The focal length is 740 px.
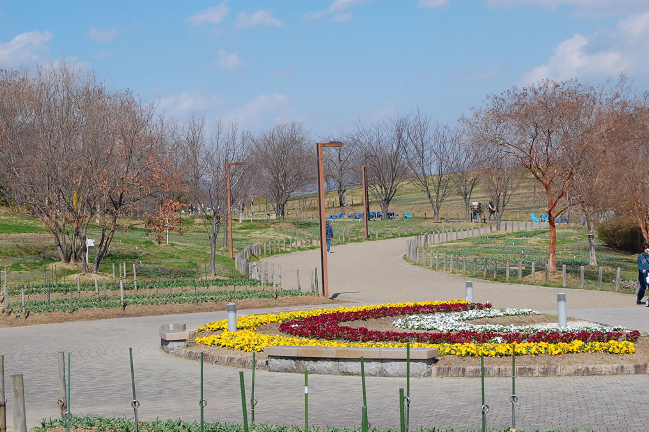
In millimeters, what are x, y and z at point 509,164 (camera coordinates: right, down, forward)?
(8859, -2444, 35188)

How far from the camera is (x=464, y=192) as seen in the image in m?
66.1

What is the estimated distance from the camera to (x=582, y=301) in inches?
878

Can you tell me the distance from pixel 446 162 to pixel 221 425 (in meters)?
66.7

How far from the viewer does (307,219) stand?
74.4 m

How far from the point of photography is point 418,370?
11086mm

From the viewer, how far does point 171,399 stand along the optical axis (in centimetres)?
980

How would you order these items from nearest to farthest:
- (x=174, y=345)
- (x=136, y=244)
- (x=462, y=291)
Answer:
(x=174, y=345) < (x=462, y=291) < (x=136, y=244)

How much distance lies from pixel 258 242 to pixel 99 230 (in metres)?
10.3

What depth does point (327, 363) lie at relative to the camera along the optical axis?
11.6 metres

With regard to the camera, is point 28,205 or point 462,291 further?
point 28,205

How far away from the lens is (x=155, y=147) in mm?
32594

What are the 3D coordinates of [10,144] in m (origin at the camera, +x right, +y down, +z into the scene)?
(-15.41, -3.52, 36.16)

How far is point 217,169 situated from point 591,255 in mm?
18467

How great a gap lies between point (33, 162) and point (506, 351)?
2224 centimetres

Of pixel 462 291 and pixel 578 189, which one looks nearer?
pixel 462 291

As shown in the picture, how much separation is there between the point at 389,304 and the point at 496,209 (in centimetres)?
4392

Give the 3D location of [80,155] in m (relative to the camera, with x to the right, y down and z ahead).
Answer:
(-9.17, -2.29, 27.73)

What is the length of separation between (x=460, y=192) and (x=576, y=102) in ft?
127

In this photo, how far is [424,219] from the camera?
76438mm

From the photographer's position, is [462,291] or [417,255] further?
[417,255]

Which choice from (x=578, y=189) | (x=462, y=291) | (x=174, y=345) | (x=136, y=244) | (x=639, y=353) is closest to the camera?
(x=639, y=353)

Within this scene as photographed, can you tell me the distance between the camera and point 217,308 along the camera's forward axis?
2155 cm
